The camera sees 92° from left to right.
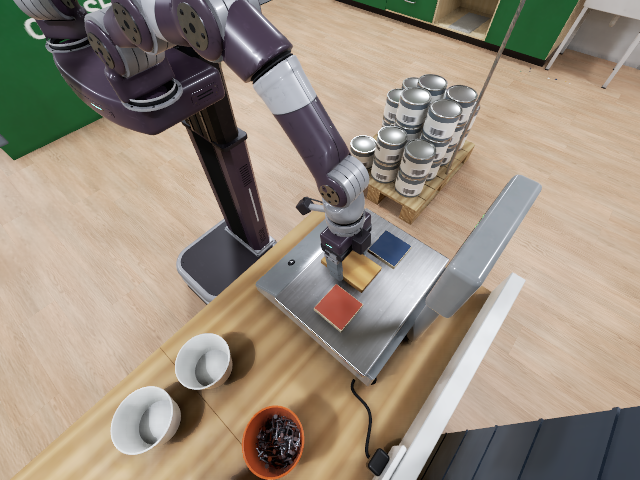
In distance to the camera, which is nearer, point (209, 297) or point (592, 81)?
point (209, 297)

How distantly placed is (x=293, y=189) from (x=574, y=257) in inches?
69.48

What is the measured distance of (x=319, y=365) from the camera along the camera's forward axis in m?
0.66

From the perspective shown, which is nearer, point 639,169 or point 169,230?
point 169,230

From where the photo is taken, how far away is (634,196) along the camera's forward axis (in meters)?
2.08

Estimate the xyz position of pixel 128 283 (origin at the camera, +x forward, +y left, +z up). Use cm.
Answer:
(174.5, 107.9, -24.5)

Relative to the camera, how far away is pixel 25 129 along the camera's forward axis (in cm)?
228.2

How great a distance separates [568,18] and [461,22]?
3.411 feet

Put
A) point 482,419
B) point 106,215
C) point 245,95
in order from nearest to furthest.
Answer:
point 482,419 → point 106,215 → point 245,95

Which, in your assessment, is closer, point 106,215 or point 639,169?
point 106,215

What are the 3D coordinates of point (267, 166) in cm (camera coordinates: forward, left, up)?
(227.2, 38.5, 53.9)

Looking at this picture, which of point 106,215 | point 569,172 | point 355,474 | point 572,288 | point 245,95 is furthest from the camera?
point 245,95

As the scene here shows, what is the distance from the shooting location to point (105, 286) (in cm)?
173.6

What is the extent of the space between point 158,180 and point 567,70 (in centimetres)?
382.2

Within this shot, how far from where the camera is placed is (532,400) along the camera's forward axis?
4.587 ft

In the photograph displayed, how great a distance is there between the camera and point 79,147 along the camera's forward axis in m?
2.41

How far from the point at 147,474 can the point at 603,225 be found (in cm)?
256.1

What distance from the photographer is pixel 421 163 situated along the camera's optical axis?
1.67 metres

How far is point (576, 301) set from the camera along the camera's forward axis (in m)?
1.66

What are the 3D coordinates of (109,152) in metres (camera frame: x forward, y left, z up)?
(2.373, 1.613, 0.670)

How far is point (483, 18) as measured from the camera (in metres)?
3.41

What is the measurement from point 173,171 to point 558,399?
260.7 cm

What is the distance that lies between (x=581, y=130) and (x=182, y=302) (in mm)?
3185
